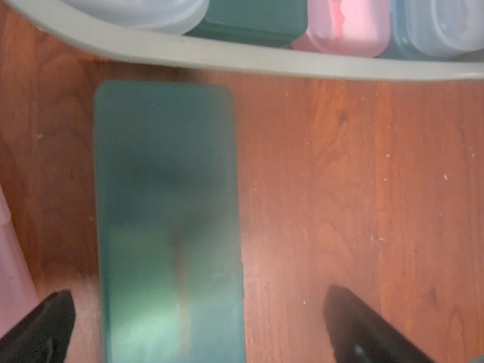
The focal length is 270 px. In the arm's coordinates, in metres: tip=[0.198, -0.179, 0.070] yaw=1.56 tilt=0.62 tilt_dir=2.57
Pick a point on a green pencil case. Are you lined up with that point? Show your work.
Green pencil case: at (168, 210)
Where the gripper would land if lowered vertically: (174, 260)
Gap right in the picture ≈ -0.002 m
Gap up in the picture ≈ 0.023 m
Picture right, in the arm's axes = (cos(yaw), sin(yaw)) = (cos(1.56), sin(1.56)) = (0.011, 1.000)
Picture up, in the arm's axes = (-sin(yaw), cos(yaw)) = (-1.000, 0.011)
Move = gap right × picture right + gap up × picture up = -0.002 × (0.011, 1.000) + 0.023 × (-1.000, 0.011) = (-0.023, -0.002) m
Target = tip + move = (0.198, -0.179) + (-0.023, -0.002) = (0.175, -0.181) m
Length of the move = √((-0.023)² + (-0.002)²) = 0.023 m
Lined up (within 0.02 m)? 0.023 ≥ 0.02, so no
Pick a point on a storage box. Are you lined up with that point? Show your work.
Storage box: at (239, 62)
Where the gripper would land if lowered vertically: (174, 260)
Gap right in the picture ≈ 0.013 m
Gap up in the picture ≈ 0.078 m
Picture right, in the arm's axes = (cos(yaw), sin(yaw)) = (cos(1.56), sin(1.56)) = (0.011, 1.000)
Picture up, in the arm's axes = (-sin(yaw), cos(yaw)) = (-1.000, 0.011)
Move = gap right × picture right + gap up × picture up = 0.013 × (0.011, 1.000) + 0.078 × (-1.000, 0.011) = (-0.078, 0.014) m
Target = tip + move = (0.198, -0.179) + (-0.078, 0.014) = (0.120, -0.165) m
Length of the move = √((-0.078)² + 0.014²) = 0.079 m
Lined up (within 0.02 m)? 0.079 ≥ 0.02, so no
